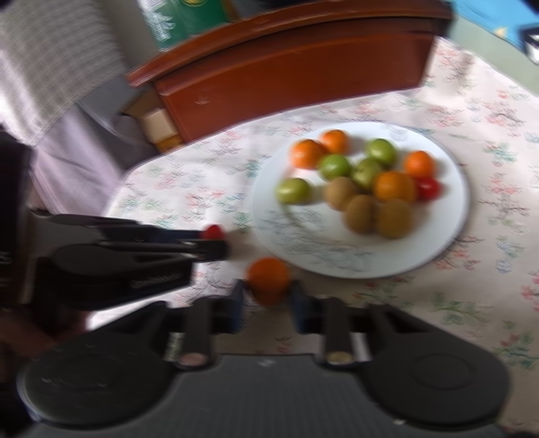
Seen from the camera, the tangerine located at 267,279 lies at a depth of 14.1 centimetres.
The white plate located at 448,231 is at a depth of 14.8 centimetres.
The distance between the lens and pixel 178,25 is 24.3 centimetres.
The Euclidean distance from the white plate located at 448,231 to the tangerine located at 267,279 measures 13.5 centimetres.
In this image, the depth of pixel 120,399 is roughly 3.7 centimetres.
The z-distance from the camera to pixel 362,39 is 25.0 centimetres.
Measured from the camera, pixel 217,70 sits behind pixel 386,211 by 14.1 centimetres.
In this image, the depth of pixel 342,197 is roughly 19.3 centimetres.
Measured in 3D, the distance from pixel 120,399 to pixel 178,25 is 38.1 centimetres.
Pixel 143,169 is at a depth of 40.2 centimetres.
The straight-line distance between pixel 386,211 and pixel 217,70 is 29.9 centimetres.
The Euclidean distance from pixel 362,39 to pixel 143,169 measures 40.9 centimetres.
